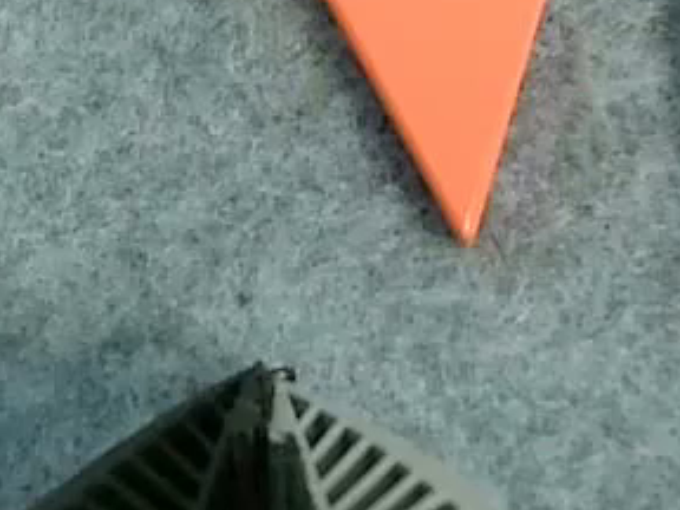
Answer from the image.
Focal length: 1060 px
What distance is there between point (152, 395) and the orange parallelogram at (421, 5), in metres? About 0.062 metres.
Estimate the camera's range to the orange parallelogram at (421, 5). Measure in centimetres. About 13.5 centimetres.
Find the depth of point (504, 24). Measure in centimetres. About 13.4 centimetres.
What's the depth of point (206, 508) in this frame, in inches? About 4.1 inches.
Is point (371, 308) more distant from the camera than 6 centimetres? Yes.
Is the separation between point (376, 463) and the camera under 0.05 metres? No.
